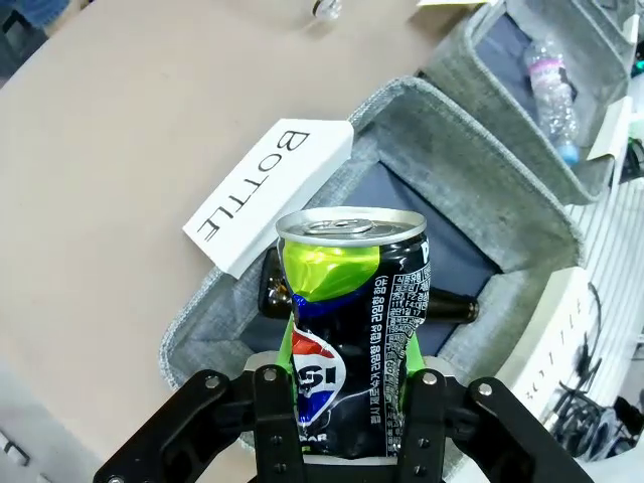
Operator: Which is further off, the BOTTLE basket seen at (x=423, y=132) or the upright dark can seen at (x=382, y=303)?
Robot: the BOTTLE basket
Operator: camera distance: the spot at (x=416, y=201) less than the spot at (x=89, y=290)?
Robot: no
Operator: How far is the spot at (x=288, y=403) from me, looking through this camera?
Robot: approximately 9.6 centimetres
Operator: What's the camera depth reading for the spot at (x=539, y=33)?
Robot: approximately 40.1 centimetres
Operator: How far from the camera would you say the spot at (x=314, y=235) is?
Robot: approximately 11.0 centimetres
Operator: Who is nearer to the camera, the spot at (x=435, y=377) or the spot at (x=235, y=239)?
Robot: the spot at (x=435, y=377)
